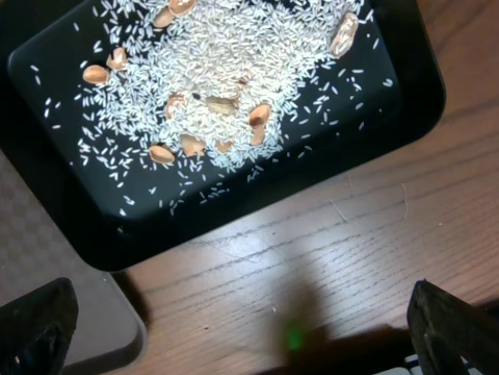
- To grab the black tray at (114, 241), do I steer left or right?
- It's left for the black tray at (114, 241).
- how far in front of the tool tip is the black tray at (114, 241), along the approach
[millimetres]
- Approx. 166mm.
